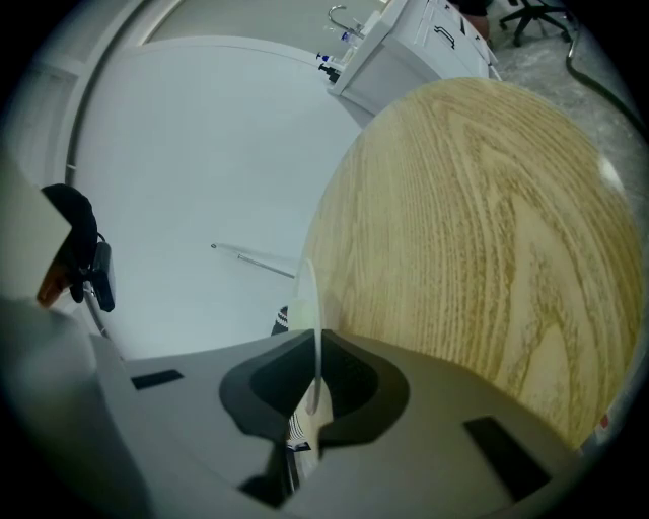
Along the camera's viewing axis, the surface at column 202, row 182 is 24.2 inches out.
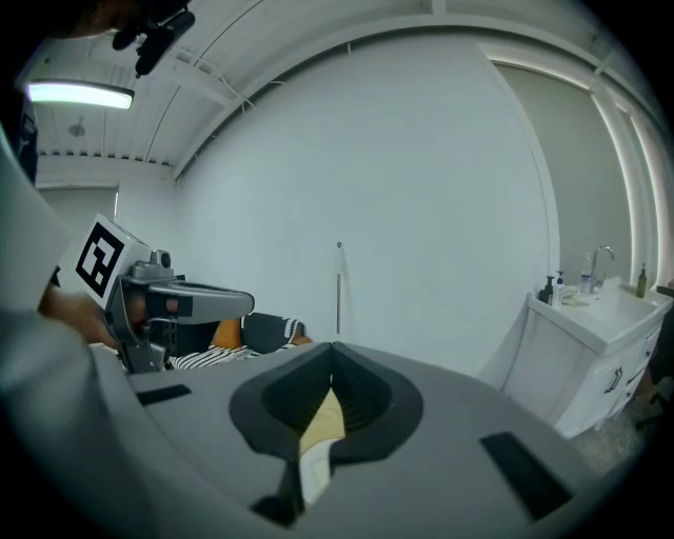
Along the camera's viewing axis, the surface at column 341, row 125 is 31.6 inches out.
